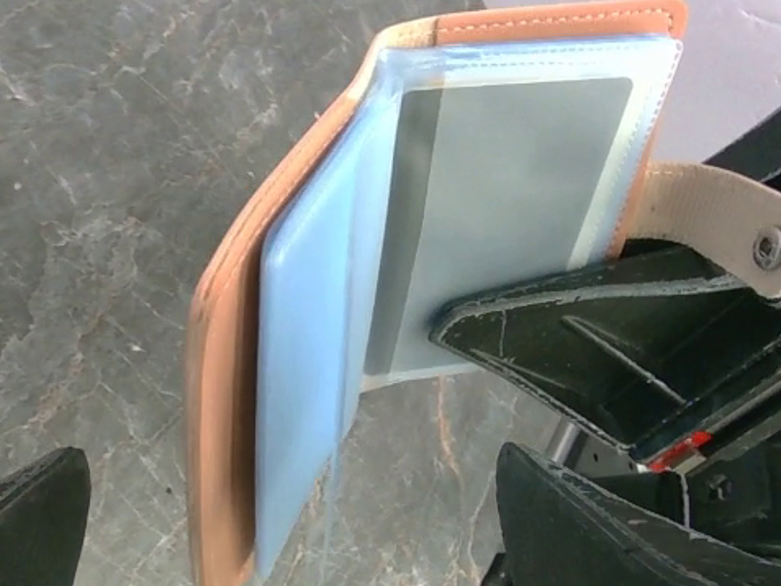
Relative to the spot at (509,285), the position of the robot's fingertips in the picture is lower.
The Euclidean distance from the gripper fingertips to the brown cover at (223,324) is 0.05 m.
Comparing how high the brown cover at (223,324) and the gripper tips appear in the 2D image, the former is higher.
